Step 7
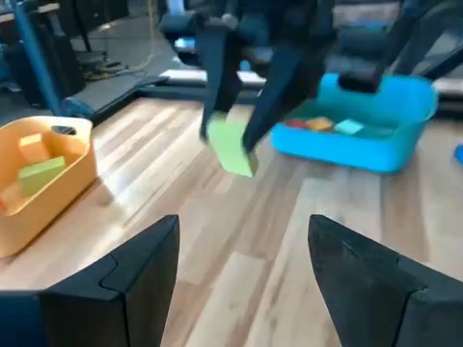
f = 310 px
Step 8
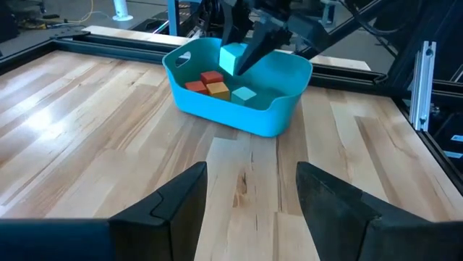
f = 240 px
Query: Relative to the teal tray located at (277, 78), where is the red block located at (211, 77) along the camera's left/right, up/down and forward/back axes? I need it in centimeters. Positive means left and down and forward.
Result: 11.5, -0.1, -0.8
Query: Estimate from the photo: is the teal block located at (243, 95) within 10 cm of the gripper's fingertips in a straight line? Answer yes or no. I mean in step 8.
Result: no
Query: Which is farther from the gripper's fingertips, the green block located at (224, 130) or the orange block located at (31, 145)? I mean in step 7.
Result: orange block
